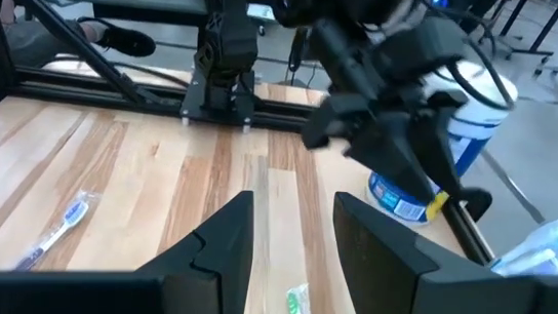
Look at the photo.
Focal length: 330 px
[INFO] greater camera distance (the spot at <318, 169>, the spot at <550, 106>): the spot at <550, 106>
[INFO] camera-nearest of the spot at <442, 222> and the spot at <100, 205>: the spot at <100, 205>
[INFO] depth of the spot at <66, 156>: 46.1cm
